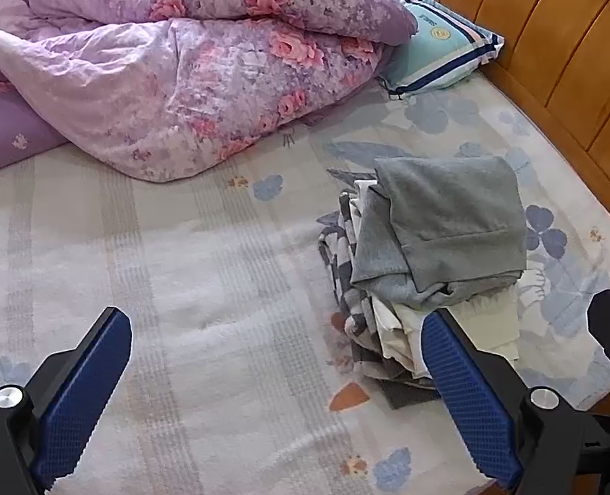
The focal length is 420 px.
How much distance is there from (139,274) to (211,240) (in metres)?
0.140

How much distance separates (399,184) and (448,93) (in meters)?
0.634

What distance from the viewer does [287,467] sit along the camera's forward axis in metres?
0.521

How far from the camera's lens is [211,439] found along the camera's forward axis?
52.8 centimetres

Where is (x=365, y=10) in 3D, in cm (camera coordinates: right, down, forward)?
(14.1, -51.0, 79.1)

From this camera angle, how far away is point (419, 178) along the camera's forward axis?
556 mm

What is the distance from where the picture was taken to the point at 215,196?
0.775 meters

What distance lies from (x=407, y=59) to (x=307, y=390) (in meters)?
0.868

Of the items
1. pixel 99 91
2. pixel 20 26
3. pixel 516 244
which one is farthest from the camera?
pixel 20 26

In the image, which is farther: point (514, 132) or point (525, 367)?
point (514, 132)

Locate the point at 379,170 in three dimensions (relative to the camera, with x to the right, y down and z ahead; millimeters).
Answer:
(104, -106, 563)

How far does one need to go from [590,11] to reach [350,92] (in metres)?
0.670

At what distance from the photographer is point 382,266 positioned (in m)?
0.570

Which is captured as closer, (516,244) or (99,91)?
(516,244)

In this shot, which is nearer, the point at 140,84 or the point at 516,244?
the point at 516,244

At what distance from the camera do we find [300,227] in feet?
2.480

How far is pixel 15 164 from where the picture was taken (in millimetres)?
748

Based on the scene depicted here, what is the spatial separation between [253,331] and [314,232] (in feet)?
0.720

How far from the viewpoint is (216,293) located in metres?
0.662

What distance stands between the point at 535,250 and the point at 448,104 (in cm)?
46.1

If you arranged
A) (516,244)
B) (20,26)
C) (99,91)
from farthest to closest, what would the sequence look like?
1. (20,26)
2. (99,91)
3. (516,244)

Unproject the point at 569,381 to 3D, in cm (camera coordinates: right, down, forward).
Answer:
(48.9, 26.0, 62.7)

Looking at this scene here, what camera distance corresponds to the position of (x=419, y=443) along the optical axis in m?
0.561
